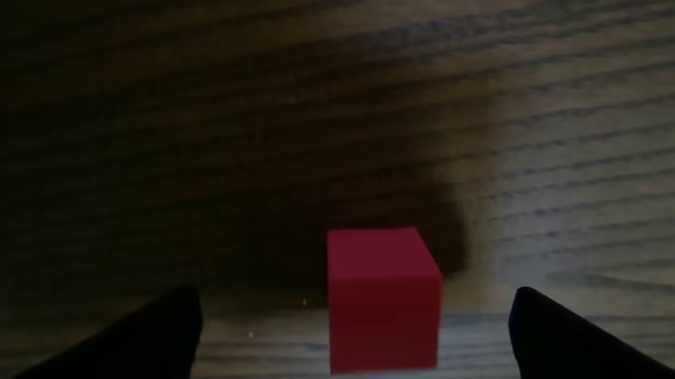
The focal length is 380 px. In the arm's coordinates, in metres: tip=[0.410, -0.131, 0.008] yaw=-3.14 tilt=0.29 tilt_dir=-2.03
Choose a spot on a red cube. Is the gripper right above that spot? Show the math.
Red cube: at (383, 301)
Going straight down, the gripper lands at: (351, 309)
Error right in the image ≈ 0.006 m
Error up in the image ≈ 0.009 m
Image right, in the arm's axes = (cos(yaw), sin(yaw)) = (cos(-3.14), sin(-3.14)) = (-1.000, -0.002)
Image up, in the arm's axes = (-sin(yaw), cos(yaw)) = (0.002, -1.000)
Move = error right * image right + error up * image up = 0.006 * (-1.000, -0.002) + 0.009 * (0.002, -1.000) = (-0.006, -0.009) m
Target = tip + move = (0.410, -0.131) + (-0.006, -0.009) = (0.404, -0.140) m
Distance to move = sqrt((-0.006)^2 + (-0.009)^2) = 0.011 m
Lined up (within 0.02 m)? 0.011 < 0.02, so yes
